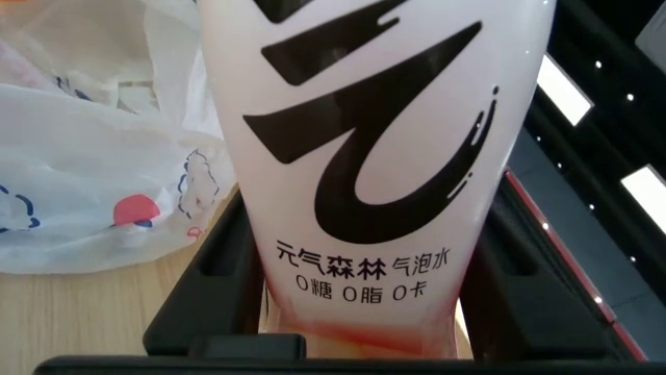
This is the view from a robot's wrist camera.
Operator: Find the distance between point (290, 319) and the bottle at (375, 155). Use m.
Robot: 0.055 m
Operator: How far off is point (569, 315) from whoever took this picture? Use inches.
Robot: 2.7 in
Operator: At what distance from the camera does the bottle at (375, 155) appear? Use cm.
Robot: 6.0 cm
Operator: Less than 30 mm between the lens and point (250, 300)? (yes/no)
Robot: no
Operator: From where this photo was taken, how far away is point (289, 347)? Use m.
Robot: 0.062 m
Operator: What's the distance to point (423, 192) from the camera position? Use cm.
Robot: 6.4 cm
